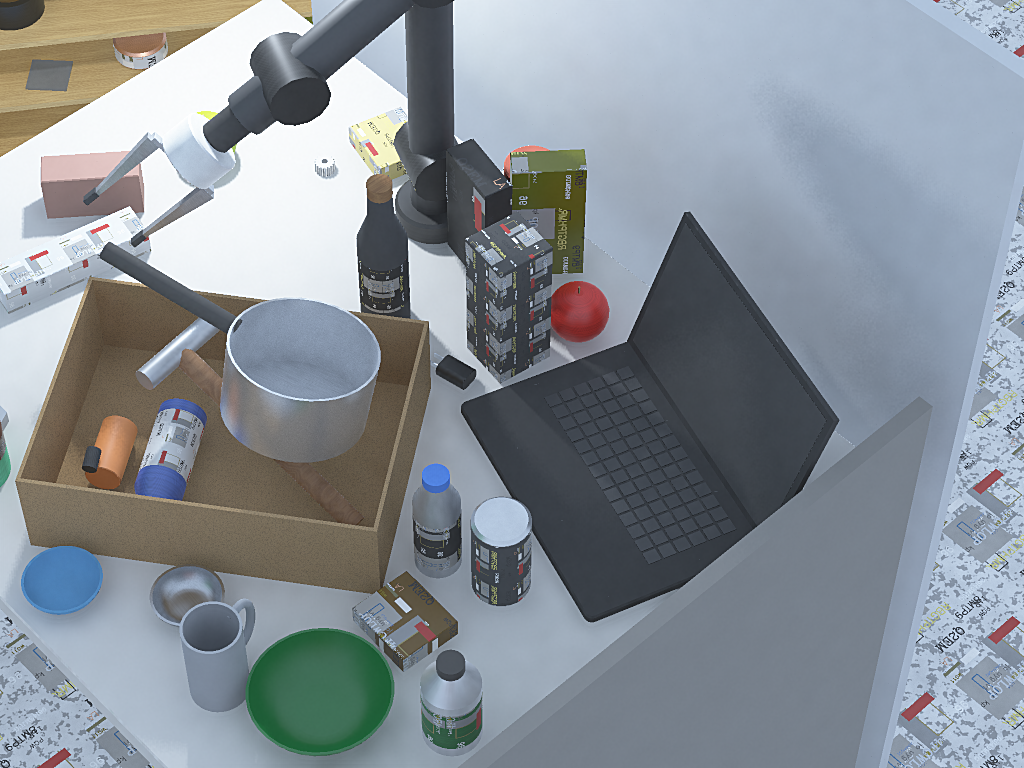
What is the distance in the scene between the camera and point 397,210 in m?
3.12

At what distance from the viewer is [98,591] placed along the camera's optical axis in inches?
108.99

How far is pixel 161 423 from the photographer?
2.88 meters

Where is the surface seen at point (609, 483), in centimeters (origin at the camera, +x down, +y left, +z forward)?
(11.3, -11.1, 287.8)

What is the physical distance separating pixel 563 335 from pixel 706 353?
7.97 inches

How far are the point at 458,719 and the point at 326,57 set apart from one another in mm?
759

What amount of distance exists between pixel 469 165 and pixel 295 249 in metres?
0.27

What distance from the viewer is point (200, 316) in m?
2.79

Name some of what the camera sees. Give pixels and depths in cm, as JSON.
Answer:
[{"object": "charger", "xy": [454, 371], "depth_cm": 297.2}, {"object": "laptop", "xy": [658, 437], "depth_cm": 292.1}]

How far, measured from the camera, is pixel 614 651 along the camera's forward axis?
8.474 ft

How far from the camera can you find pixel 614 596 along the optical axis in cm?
278.1

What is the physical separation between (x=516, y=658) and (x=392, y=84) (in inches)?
39.98

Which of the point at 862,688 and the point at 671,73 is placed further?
the point at 862,688

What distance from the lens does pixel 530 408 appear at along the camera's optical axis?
9.669 feet

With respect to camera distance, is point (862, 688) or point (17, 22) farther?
point (17, 22)

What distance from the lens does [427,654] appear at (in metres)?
2.74

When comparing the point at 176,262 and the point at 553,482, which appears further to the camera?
the point at 176,262

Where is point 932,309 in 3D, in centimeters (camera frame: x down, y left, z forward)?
(-8.2, -46.5, 279.6)
